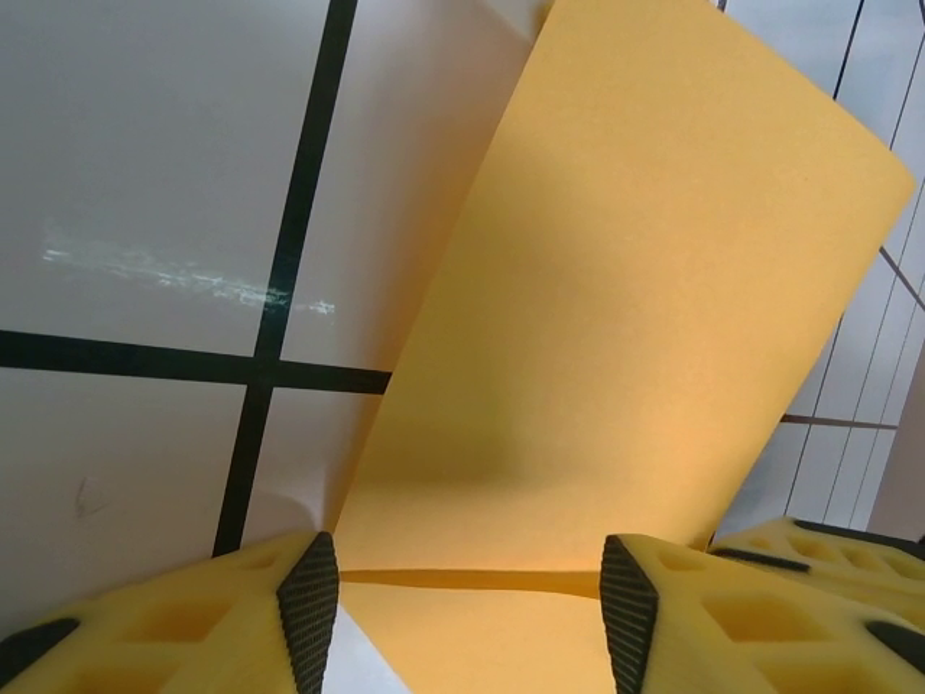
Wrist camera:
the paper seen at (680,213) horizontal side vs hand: right
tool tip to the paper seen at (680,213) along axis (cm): 4
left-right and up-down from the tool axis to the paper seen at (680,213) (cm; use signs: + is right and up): 4, 5
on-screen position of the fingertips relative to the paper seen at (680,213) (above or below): below
